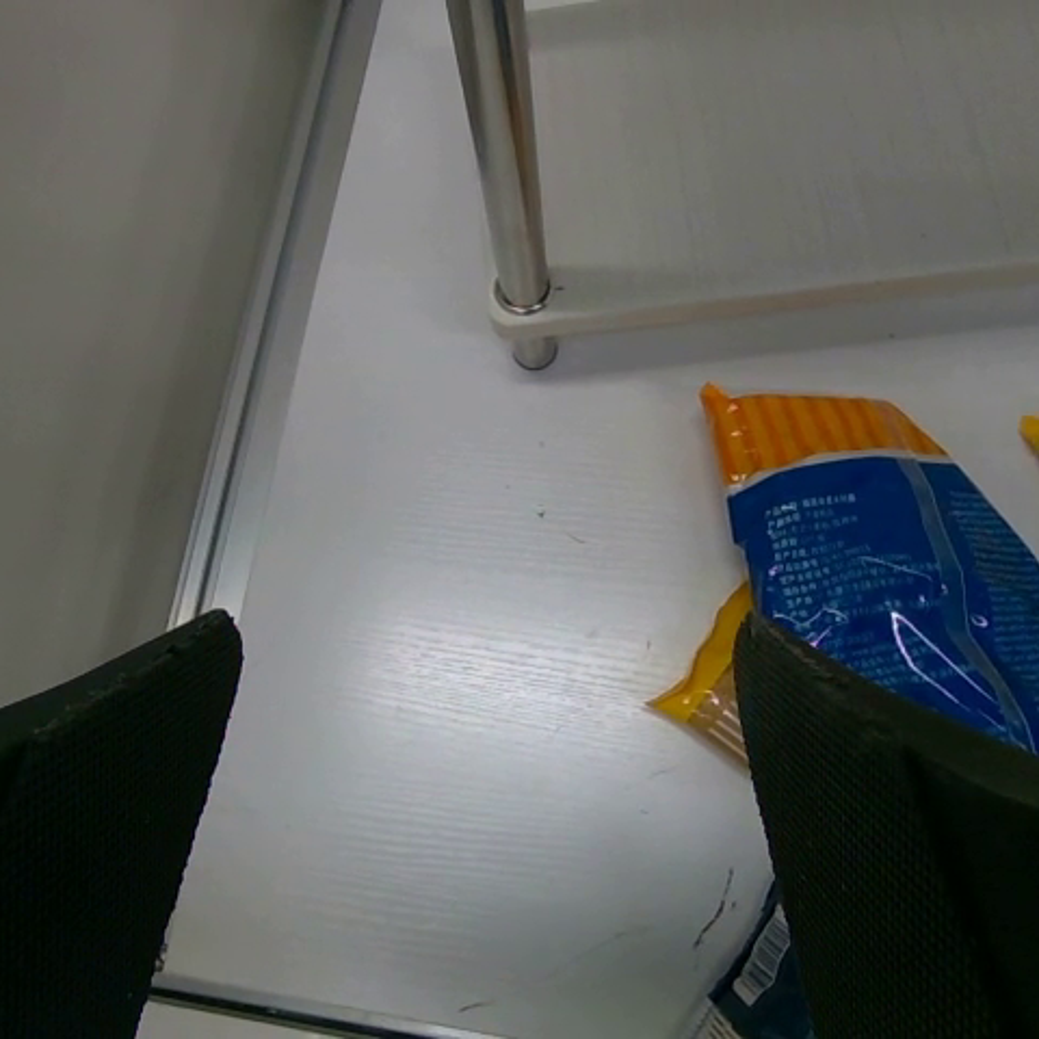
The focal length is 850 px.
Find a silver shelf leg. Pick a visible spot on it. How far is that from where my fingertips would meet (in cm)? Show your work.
Where the fingertips would meet: pixel (480, 622), depth ≈ 14.9 cm
Silver shelf leg: pixel (488, 107), depth ≈ 30.0 cm
Ahead = object depth − fingertip depth = 30.0 − 14.9 = 15.1 cm
Right of the fingertips ≈ -0.4 cm
Down from the fingertips ≈ -16.6 cm
Straight-line distance = √(ahead² + right² + down²) = √(15.1² + (-0.4)² + (-16.6)²) = 22.4 cm
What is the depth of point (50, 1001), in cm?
9.1
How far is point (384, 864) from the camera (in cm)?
42.2
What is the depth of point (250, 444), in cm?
49.6
